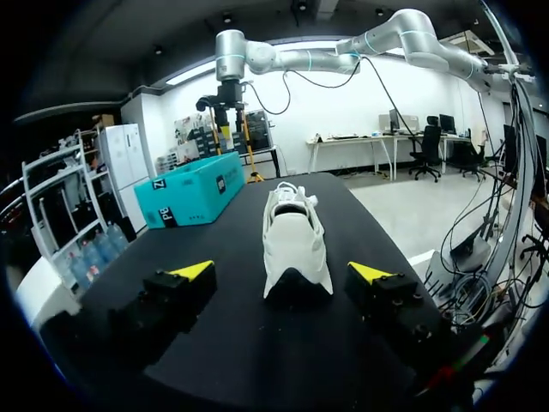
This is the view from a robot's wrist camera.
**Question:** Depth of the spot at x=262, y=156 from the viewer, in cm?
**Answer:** Around 321.7 centimeters.

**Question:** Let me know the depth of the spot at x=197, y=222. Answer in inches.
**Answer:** It's 19.3 inches away.

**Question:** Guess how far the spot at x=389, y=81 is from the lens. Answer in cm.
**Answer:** Approximately 239.2 centimeters.

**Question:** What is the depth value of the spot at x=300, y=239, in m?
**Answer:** I'd say 0.188 meters.

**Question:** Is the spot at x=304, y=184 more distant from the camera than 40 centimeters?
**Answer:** yes

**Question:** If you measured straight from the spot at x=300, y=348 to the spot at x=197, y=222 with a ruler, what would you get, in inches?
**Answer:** I'd say 17.5 inches.

